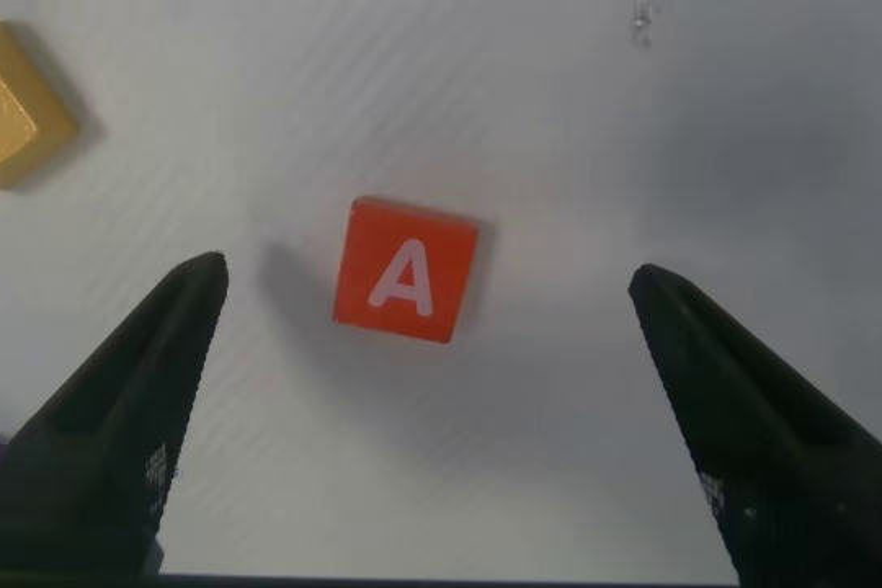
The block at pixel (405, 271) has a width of 2.9 cm.
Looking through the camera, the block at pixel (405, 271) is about 12.5 cm away.
